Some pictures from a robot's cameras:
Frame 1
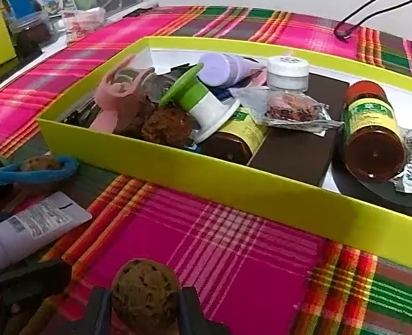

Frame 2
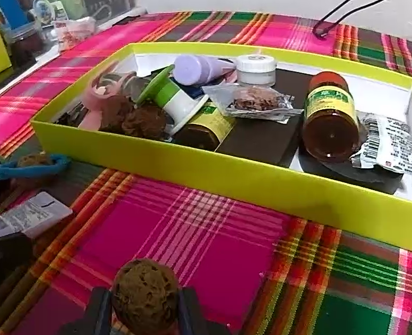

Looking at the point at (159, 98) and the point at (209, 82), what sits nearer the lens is the point at (159, 98).
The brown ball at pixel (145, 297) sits 11 centimetres from the camera.
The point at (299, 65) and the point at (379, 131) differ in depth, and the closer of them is the point at (379, 131).
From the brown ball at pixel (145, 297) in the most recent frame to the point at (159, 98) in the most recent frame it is 12 centimetres.
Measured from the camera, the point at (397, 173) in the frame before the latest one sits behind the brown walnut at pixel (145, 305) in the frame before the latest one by 3 centimetres.
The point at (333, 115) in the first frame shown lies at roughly 18 centimetres from the camera.
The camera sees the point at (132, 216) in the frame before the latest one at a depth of 17 centimetres.
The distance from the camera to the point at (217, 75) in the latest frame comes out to 23 centimetres.
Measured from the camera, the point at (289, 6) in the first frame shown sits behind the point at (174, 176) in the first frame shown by 37 centimetres.
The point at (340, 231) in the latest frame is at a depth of 16 centimetres.
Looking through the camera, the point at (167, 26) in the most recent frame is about 48 centimetres away.
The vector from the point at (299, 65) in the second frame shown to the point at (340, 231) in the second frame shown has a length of 16 centimetres.
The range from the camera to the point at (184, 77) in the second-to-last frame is 16 centimetres.
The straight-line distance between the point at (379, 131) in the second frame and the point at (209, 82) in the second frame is 12 centimetres.
